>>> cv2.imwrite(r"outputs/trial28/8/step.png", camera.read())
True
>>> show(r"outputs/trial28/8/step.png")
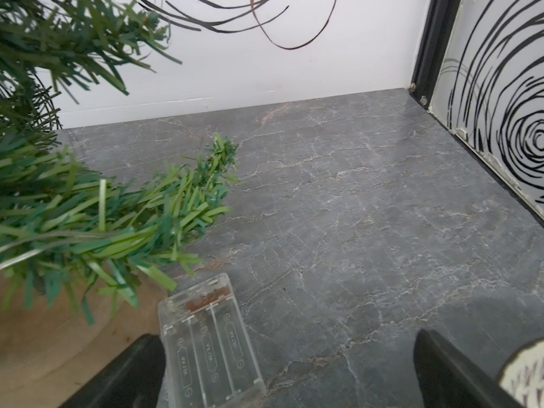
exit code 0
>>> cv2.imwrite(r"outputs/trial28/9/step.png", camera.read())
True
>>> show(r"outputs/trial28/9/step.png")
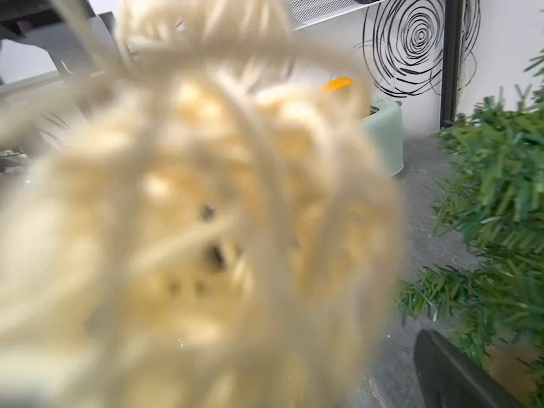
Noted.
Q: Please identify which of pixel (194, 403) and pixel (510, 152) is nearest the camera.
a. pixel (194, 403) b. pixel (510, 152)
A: a
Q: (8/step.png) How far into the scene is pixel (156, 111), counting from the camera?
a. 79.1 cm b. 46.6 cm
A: b
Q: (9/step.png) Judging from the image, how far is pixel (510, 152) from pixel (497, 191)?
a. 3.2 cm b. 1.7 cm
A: b
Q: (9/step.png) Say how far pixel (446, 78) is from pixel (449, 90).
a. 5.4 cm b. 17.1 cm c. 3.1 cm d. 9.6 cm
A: c
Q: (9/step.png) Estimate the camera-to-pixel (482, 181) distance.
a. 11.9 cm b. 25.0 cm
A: a
